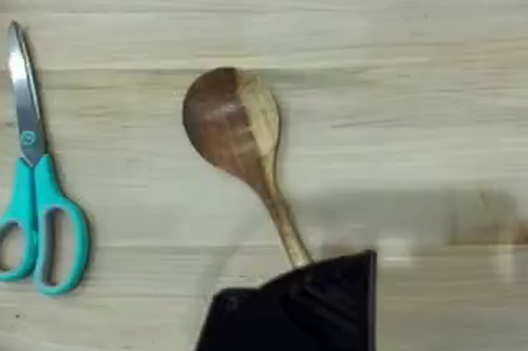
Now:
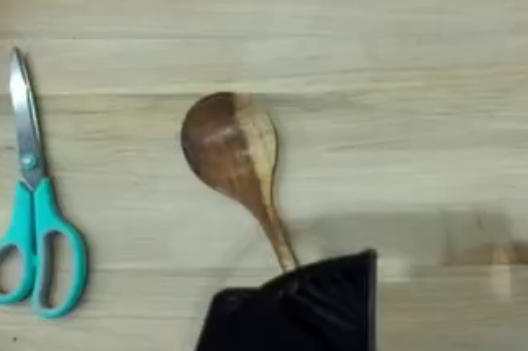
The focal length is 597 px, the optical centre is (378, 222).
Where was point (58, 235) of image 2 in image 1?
[59, 212]
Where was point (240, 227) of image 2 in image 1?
[242, 204]
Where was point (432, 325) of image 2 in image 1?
[435, 305]
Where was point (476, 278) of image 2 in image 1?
[480, 257]
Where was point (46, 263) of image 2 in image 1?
[48, 240]
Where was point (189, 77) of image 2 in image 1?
[190, 53]
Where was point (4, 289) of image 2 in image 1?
[5, 267]
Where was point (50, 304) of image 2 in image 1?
[52, 281]
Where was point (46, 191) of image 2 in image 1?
[47, 168]
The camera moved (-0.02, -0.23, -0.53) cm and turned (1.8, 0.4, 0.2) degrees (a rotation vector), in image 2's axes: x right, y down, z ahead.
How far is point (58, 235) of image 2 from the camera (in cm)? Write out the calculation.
Match in image 1: (59, 212)
Lens distortion: small
Corrected for the turn = (59, 212) rotated by (-1.8, -0.4, -0.2) degrees = (54, 232)
Disparity in x = 54 - 58 = -4 px, too small to triangulate
Depth ≈ 46.0 cm
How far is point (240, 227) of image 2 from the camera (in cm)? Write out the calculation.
Match in image 1: (242, 204)
Lens distortion: small
Corrected for the turn = (242, 204) rotated by (-1.8, -0.4, -0.2) degrees = (238, 223)
Disparity in y = 223 - 227 = -4 px, too small to triangulate
Depth ≈ 46.3 cm
